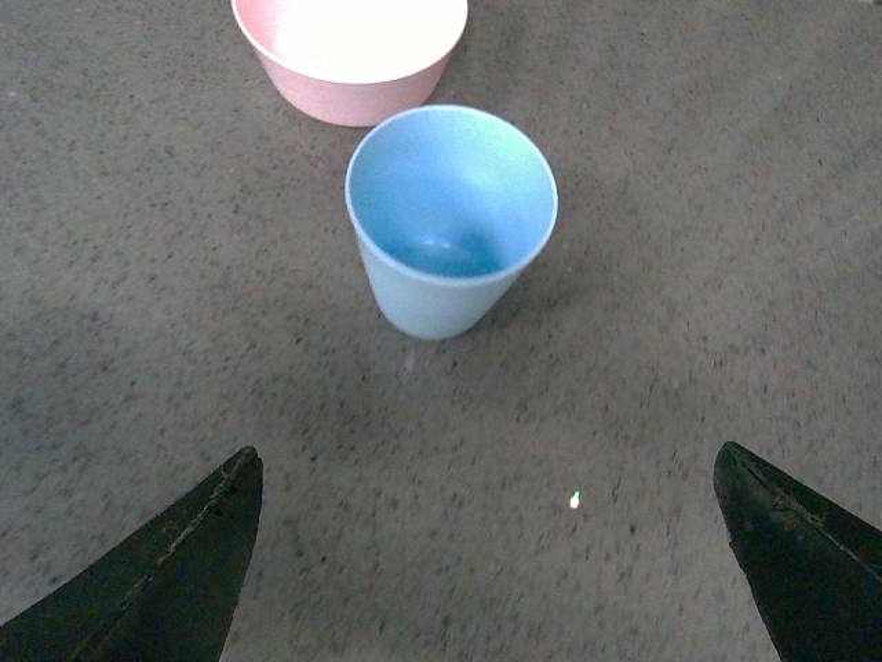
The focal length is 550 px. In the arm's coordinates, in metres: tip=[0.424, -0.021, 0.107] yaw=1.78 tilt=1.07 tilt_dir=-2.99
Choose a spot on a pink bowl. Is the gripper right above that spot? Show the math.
Pink bowl: at (353, 62)
Going straight down, the gripper lands at: (415, 570)
Offset right in the picture ≈ -0.053 m
Offset up in the picture ≈ 0.282 m
Picture right, in the arm's axes = (cos(yaw), sin(yaw)) = (cos(1.78), sin(1.78)) = (-0.208, 0.978)
Picture up, in the arm's axes = (-sin(yaw), cos(yaw)) = (-0.978, -0.208)
Move = offset right × picture right + offset up × picture up = -0.053 × (-0.208, 0.978) + 0.282 × (-0.978, -0.208) = (-0.265, -0.110) m
Target = tip + move = (0.424, -0.021) + (-0.265, -0.110) = (0.159, -0.131) m
Distance to move = √((-0.265)² + (-0.110)²) = 0.287 m
Lined up (within 0.02 m)? 0.287 ≥ 0.02, so no
